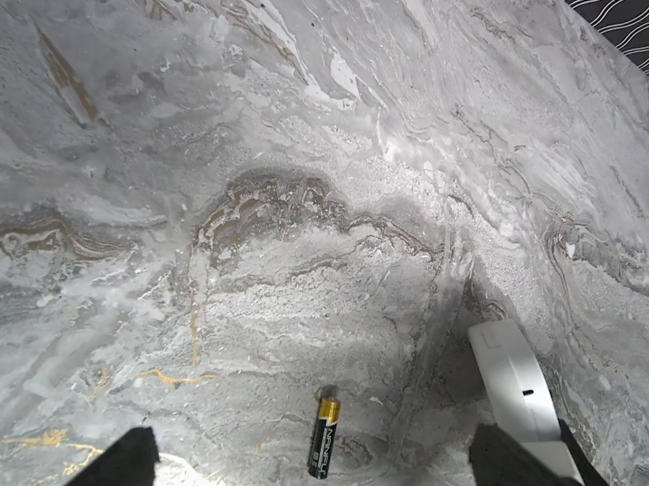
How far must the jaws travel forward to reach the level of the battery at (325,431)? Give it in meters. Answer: 0.098
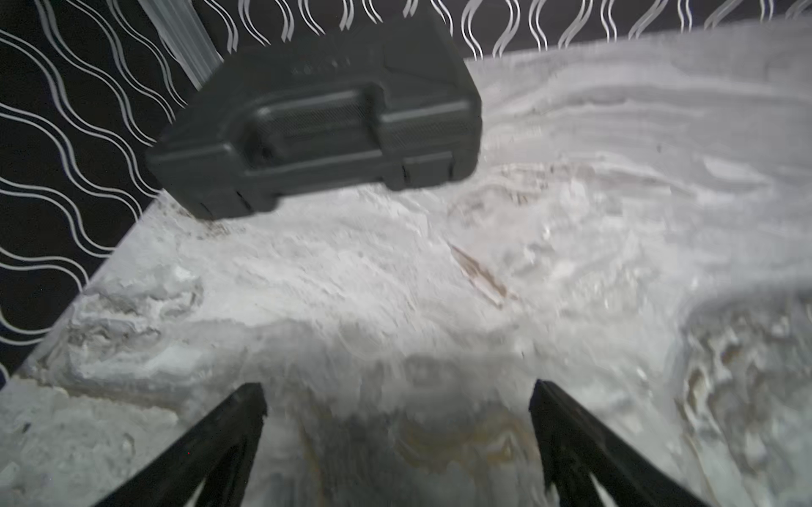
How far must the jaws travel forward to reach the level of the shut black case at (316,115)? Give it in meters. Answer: 0.164
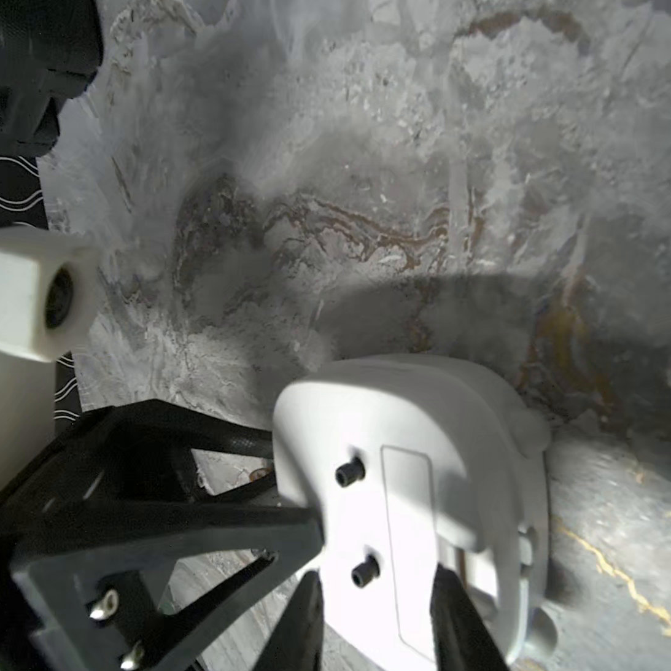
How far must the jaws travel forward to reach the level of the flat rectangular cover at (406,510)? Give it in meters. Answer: 0.019
